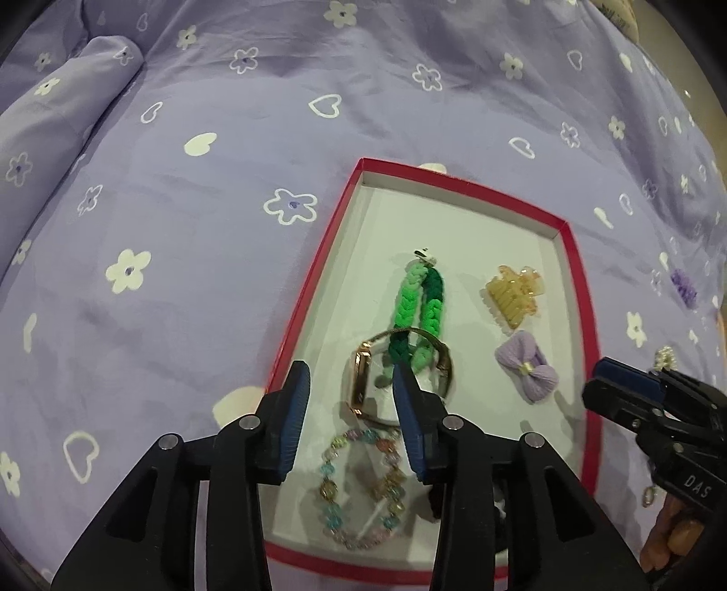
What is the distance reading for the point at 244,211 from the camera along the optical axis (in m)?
0.201

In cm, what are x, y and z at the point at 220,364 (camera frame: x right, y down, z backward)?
(-7.7, 3.9, -15.1)

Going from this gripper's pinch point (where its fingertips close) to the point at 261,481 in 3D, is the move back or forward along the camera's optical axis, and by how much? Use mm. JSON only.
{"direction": "back", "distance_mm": 65}

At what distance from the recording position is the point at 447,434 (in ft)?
0.238

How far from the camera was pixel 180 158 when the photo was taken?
0.724 feet

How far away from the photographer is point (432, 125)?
0.260 meters

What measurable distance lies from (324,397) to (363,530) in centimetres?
8.3

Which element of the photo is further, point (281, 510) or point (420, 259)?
point (420, 259)

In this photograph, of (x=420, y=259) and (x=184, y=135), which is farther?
(x=184, y=135)

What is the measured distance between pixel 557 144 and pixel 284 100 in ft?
1.223

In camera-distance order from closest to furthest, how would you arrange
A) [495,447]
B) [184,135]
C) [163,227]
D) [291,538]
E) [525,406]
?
[495,447] < [291,538] < [525,406] < [163,227] < [184,135]

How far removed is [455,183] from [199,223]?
0.713 feet

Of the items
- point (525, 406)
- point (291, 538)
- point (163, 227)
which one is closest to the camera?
point (291, 538)

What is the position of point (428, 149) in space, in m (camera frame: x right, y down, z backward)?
(0.080, -0.155, -0.254)

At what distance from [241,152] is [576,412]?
364mm

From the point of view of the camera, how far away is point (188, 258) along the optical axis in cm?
18.0

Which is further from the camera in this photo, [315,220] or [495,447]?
[315,220]

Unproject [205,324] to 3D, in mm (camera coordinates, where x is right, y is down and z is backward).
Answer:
(-92, 16, -161)

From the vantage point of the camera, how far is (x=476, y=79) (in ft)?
0.852

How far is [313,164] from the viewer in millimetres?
230

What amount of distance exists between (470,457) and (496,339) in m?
0.135

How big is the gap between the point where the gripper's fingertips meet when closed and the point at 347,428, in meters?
0.040

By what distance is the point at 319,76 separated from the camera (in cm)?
25.5

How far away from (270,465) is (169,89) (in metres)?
0.451

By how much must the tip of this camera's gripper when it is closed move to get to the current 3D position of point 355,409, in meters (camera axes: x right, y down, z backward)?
(0.003, 0.027, -0.018)

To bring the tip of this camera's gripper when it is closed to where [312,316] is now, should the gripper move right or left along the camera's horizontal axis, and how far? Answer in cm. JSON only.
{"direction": "left", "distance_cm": 2.4}

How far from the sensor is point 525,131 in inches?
10.67
